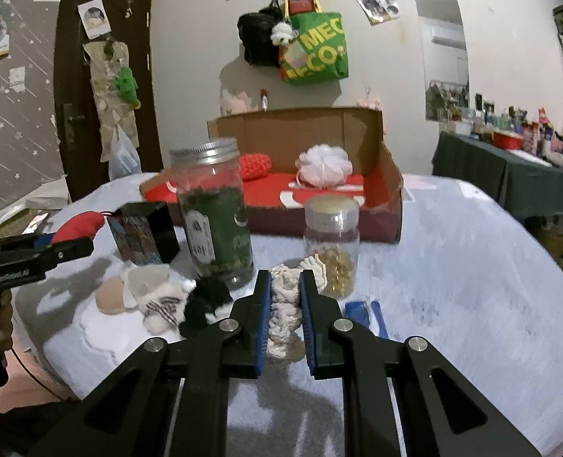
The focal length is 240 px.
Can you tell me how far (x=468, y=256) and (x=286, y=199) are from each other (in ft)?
0.886

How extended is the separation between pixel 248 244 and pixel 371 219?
12.5 cm

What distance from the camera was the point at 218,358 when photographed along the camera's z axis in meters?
0.063

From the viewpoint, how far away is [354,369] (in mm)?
58

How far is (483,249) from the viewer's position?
212 mm

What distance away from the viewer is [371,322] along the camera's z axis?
0.483 ft

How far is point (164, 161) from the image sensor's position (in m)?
1.614

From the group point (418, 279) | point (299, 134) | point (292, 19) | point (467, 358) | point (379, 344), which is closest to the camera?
point (379, 344)

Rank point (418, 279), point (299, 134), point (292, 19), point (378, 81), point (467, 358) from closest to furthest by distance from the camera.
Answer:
point (467, 358) < point (418, 279) < point (299, 134) < point (292, 19) < point (378, 81)

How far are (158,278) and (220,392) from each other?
18.2 centimetres

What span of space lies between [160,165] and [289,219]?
5.491 feet

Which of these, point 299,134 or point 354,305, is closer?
point 354,305

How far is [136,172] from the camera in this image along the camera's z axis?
117.8 cm

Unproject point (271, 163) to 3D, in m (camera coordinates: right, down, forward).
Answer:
(-0.022, -0.139, 0.514)

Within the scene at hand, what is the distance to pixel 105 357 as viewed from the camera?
0.134 meters

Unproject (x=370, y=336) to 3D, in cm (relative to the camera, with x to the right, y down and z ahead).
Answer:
(3.0, 3.7, 7.2)

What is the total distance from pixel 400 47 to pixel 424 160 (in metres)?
0.661

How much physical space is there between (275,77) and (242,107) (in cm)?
25.8

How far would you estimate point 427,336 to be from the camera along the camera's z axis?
5.48 inches

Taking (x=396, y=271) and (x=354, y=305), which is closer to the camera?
(x=354, y=305)

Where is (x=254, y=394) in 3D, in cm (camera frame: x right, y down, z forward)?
(-1.7, 10.0, 12.1)

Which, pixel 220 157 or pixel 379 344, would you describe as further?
pixel 220 157

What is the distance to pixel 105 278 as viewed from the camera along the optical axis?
0.225 meters
